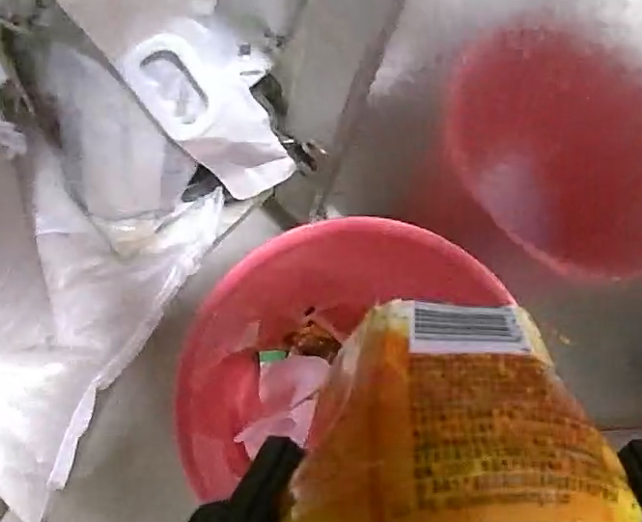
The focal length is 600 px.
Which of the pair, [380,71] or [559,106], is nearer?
[559,106]

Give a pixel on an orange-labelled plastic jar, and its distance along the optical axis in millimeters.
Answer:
(461, 492), 71 millimeters

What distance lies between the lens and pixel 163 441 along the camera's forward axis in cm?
49.7

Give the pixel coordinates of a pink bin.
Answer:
(235, 338)

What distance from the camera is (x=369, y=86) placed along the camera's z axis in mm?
293

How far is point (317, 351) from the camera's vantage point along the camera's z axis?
18.02 inches

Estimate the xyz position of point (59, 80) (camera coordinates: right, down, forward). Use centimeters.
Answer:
(-16.4, -10.8, 32.3)

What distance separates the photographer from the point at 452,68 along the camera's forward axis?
24.4 cm

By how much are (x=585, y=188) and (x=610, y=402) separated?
209mm

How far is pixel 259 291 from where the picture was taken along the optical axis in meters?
0.375

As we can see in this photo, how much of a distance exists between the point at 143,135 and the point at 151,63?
0.164ft

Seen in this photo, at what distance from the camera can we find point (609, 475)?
76 millimetres

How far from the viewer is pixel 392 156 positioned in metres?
0.331

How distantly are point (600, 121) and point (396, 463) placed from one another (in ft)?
0.595

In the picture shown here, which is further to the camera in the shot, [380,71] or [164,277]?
[164,277]

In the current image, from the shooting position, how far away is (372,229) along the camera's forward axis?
1.139 ft

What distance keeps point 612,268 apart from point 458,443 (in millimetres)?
230

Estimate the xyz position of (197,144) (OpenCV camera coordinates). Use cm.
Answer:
(-8.0, -7.3, 36.5)

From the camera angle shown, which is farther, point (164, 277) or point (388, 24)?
point (164, 277)
